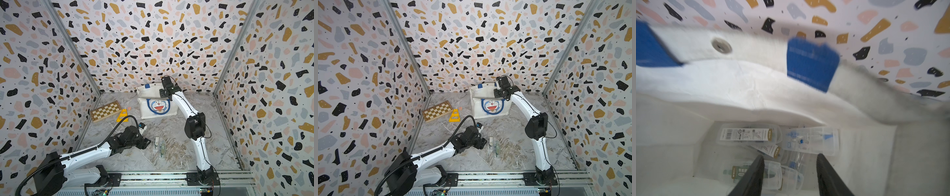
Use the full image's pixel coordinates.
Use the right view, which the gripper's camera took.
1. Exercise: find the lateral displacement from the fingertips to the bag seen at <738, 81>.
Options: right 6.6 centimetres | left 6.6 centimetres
left 6.6 centimetres
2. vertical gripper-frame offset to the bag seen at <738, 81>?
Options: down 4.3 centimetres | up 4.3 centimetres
up 4.3 centimetres
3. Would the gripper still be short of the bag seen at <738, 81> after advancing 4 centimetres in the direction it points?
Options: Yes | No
Yes
